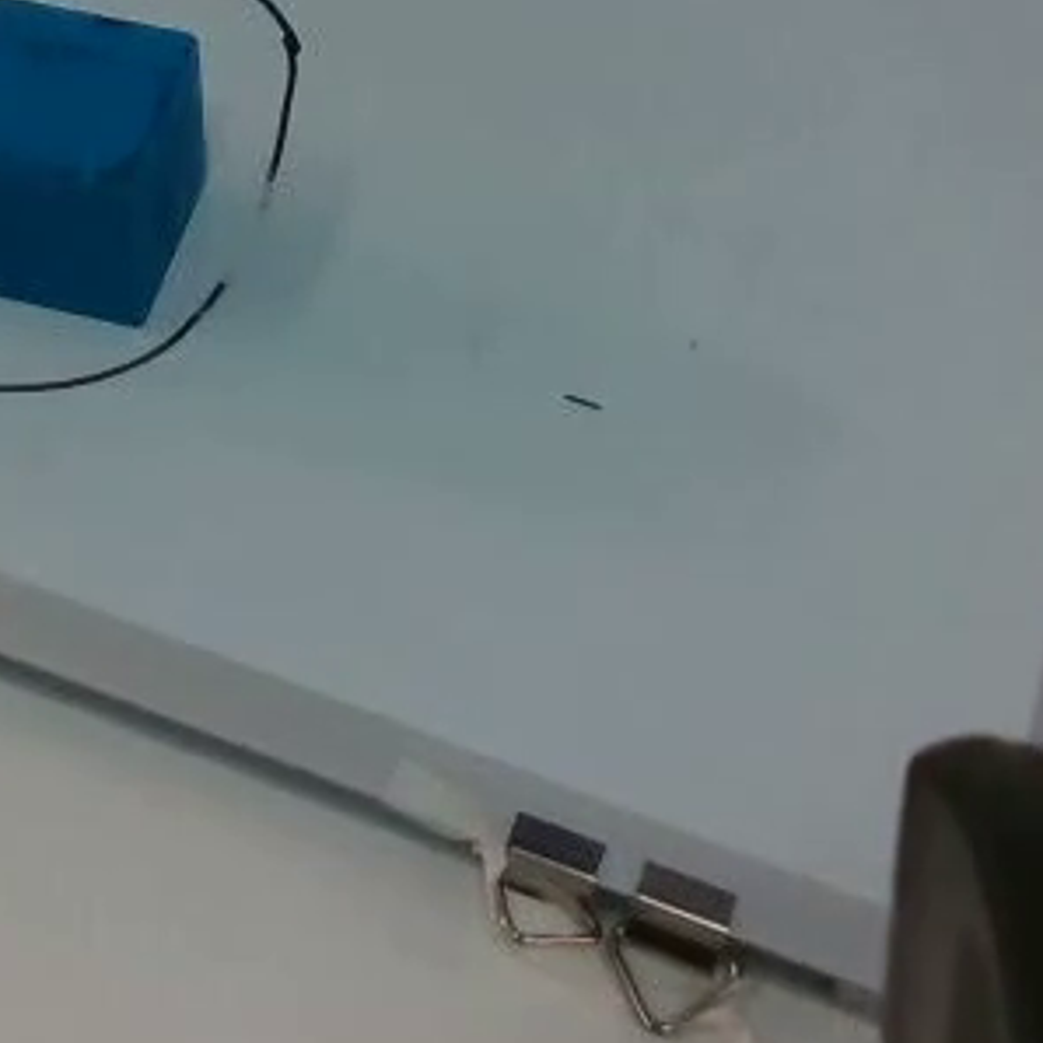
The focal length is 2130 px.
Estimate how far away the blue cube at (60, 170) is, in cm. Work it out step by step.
Actual size ≈ 6.7 cm
Edge pixels: (29, 303), (96, 17)
Size in pixels = √((96 − 29)² + (303 − 17)²) = 294 px
Depth = focal length × actual size ÷ size in pixels = 2130 × 6.7 ÷ 294 = 48.5 cm
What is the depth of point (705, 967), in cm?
39.4
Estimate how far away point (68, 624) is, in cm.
44.2
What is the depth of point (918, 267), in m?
0.500
